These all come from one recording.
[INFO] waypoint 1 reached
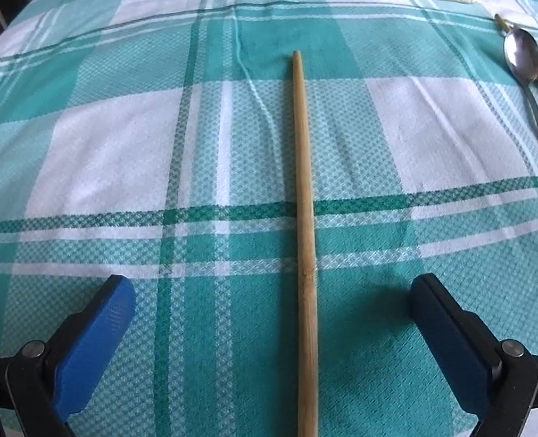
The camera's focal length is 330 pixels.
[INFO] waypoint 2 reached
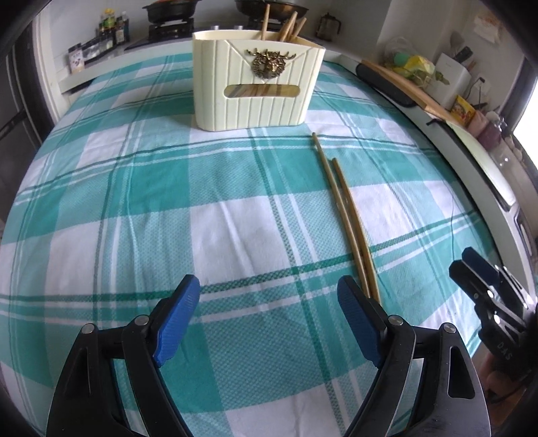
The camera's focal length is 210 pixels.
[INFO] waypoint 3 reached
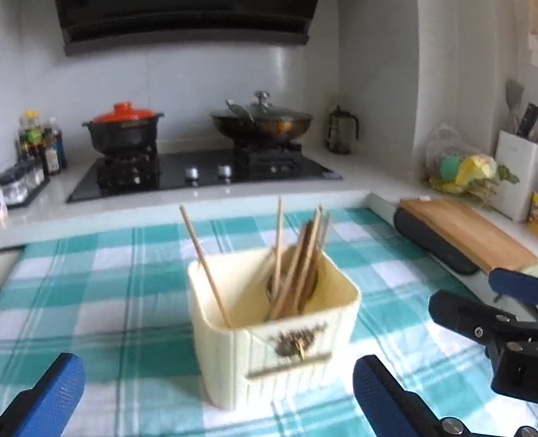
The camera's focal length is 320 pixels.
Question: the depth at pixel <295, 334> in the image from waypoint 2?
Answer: Approx. 138 millimetres.

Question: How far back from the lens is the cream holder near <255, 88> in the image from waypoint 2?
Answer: Approx. 209 millimetres.

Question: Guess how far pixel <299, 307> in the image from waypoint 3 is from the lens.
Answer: Approx. 367 millimetres.

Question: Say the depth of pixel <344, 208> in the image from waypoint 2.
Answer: Approx. 204 millimetres.

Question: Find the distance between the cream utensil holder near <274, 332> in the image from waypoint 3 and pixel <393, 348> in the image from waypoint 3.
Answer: Approx. 232 millimetres.

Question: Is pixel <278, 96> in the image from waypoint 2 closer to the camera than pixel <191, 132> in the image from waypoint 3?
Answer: Yes.

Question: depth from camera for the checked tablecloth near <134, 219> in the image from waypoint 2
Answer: Approx. 168 millimetres.

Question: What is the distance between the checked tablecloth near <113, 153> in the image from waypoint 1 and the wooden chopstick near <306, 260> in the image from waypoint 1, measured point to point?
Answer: Approx. 103 millimetres.

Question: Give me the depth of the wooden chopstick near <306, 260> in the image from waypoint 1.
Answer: Approx. 116 millimetres.

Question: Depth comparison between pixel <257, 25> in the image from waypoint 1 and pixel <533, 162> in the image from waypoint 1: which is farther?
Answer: Pixel <257, 25> in the image from waypoint 1.

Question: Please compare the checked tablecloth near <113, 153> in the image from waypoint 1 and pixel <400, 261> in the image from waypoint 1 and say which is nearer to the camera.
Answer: Pixel <400, 261> in the image from waypoint 1.

